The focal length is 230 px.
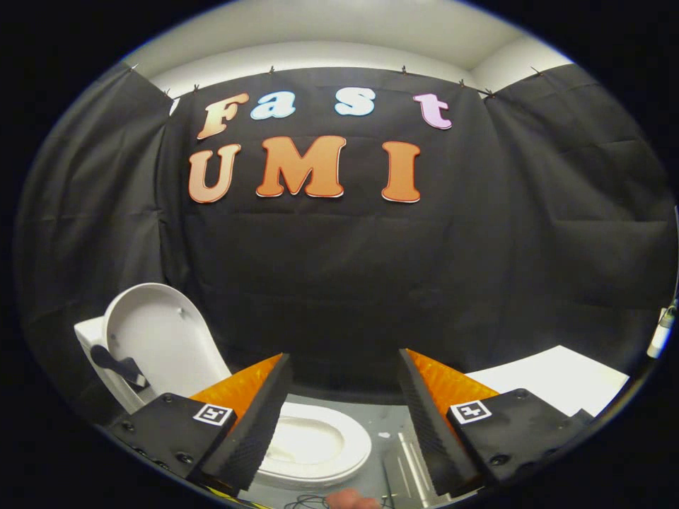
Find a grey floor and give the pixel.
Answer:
[395, 453]

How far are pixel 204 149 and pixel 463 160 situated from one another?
1.56 metres

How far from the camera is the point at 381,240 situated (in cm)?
109.0

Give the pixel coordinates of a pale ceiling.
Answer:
(341, 35)

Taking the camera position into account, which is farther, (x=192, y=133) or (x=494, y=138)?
(x=192, y=133)

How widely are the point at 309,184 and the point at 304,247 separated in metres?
0.37

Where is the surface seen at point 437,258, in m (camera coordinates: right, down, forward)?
(0.488, 0.021, 1.065)

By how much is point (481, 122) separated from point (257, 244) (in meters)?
1.57

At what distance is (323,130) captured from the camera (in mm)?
1049

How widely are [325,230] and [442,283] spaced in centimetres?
66.8

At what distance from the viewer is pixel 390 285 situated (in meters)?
1.11

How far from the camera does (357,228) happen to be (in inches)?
43.15

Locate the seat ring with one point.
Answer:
[341, 453]

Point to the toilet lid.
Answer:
(161, 339)

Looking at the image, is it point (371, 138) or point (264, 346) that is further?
point (264, 346)

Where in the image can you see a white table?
(560, 378)

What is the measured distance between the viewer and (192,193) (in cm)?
117.6

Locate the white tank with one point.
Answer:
(90, 336)

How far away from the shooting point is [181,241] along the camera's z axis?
123.4cm

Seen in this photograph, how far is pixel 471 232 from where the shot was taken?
3.363 ft

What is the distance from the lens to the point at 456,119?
0.96 metres

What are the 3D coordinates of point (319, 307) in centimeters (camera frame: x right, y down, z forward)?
(-10.7, 31.5, 116.2)
